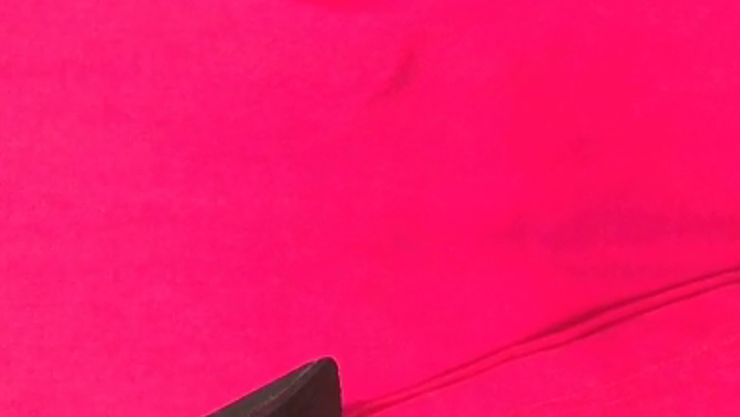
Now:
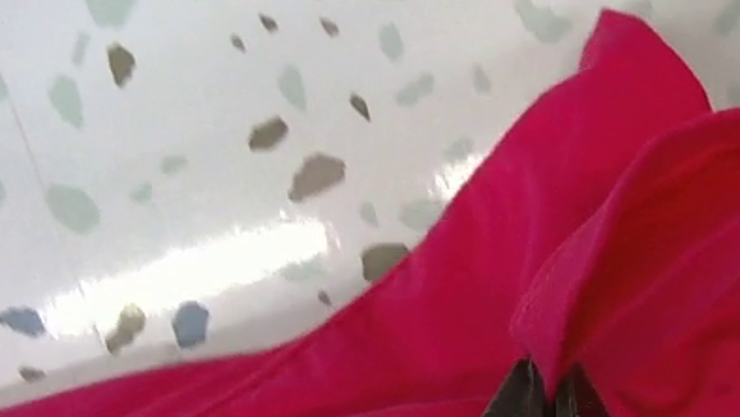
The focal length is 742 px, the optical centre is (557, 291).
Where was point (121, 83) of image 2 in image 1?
out of view
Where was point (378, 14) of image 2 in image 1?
out of view
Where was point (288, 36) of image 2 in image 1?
out of view
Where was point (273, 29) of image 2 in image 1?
out of view
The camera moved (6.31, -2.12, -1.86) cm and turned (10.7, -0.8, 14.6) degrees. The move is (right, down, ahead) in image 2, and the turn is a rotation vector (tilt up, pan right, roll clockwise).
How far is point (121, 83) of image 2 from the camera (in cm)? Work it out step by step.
Match in image 1: out of view, so can't triangulate
Estimated depth ≈ 23.6 cm
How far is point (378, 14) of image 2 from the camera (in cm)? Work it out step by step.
Match in image 1: out of view, so can't triangulate
Estimated depth ≈ 23.4 cm
